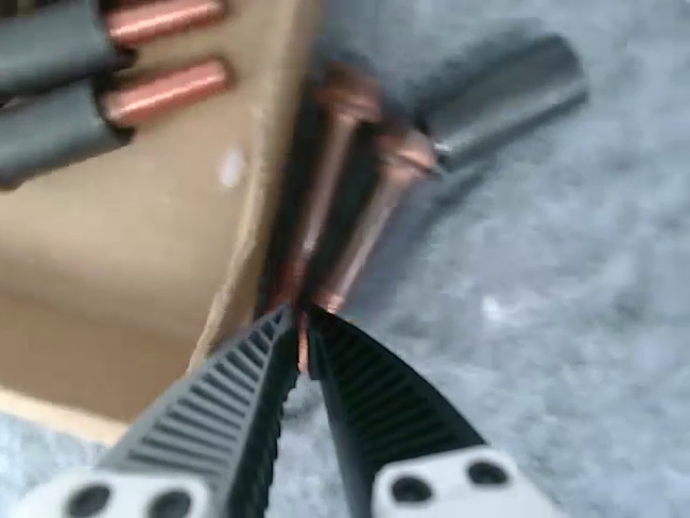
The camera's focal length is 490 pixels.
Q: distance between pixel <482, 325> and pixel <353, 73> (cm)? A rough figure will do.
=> 8 cm
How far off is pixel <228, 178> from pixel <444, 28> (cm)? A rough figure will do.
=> 7 cm
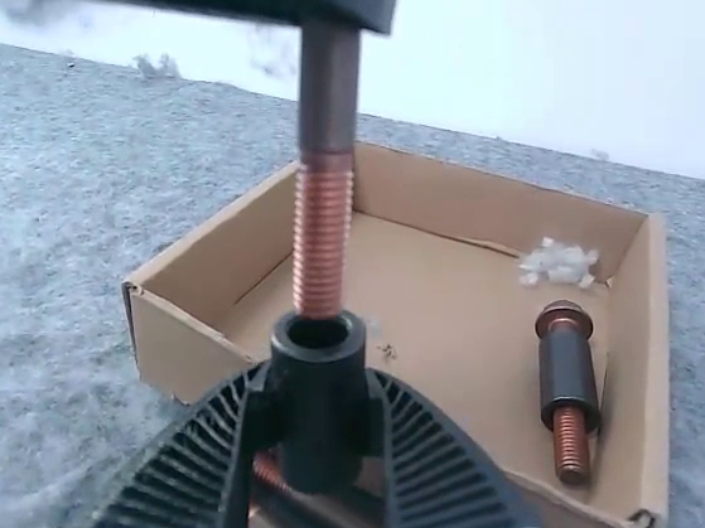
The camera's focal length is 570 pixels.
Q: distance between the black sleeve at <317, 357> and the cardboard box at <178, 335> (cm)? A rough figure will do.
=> 8 cm
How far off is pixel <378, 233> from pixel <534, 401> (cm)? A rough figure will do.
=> 12 cm
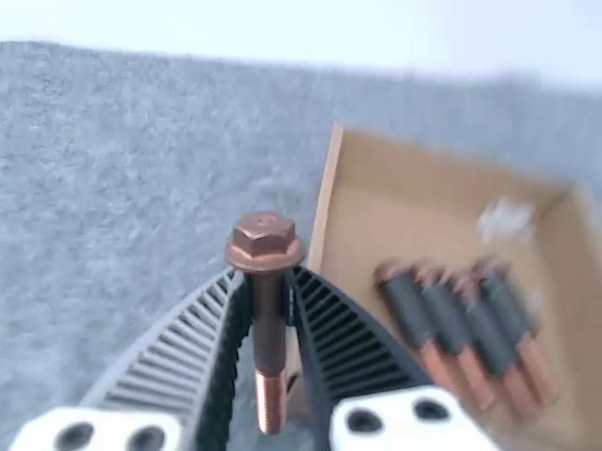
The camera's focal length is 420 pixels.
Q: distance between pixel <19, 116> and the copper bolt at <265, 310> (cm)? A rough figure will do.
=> 25 cm
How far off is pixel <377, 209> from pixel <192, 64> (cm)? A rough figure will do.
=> 20 cm
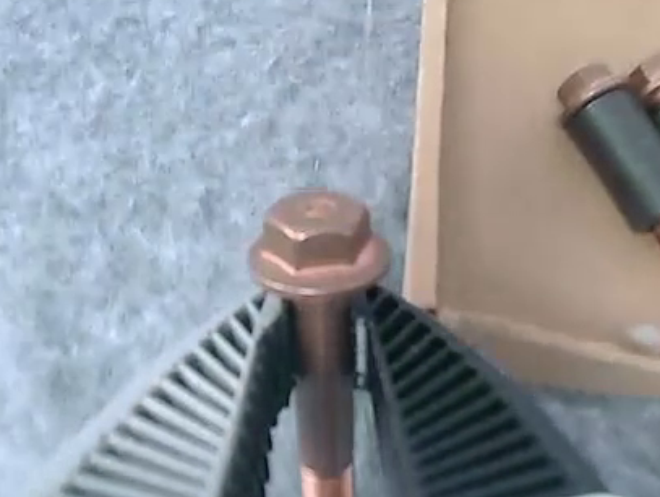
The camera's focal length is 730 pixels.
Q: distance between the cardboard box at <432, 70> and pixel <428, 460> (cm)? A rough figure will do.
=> 10 cm
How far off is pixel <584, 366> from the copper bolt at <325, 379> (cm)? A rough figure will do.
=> 6 cm
